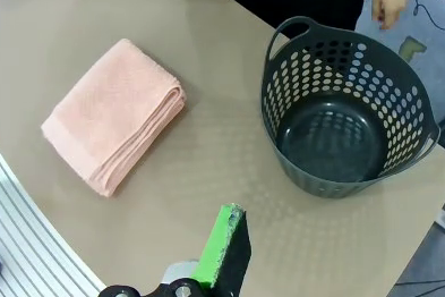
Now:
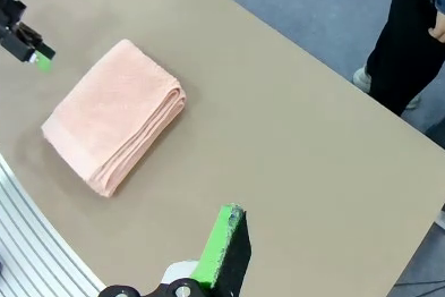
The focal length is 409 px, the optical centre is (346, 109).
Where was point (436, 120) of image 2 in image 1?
[436, 120]
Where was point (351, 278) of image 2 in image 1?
[351, 278]
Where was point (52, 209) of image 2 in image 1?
[52, 208]
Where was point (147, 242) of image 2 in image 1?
[147, 241]
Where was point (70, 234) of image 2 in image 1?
[70, 233]
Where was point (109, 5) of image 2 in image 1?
[109, 4]
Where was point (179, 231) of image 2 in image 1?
[179, 231]
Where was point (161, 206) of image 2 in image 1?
[161, 206]
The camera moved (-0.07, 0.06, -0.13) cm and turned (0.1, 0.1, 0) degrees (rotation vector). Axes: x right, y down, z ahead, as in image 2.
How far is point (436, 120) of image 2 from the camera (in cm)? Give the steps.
Same point in image 1: (436, 120)
Lens distortion: small
With the camera's turn undone = (436, 120) rotated by (-0.1, -0.1, 0) degrees = (435, 121)
Parallax in x = 435 - 436 = -1 px, too small to triangulate
Estimated depth ≈ 187.1 cm
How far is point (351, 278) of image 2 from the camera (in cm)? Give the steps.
Same point in image 1: (351, 278)
Lens distortion: too large to triangulate
Estimated depth ≈ 66.7 cm
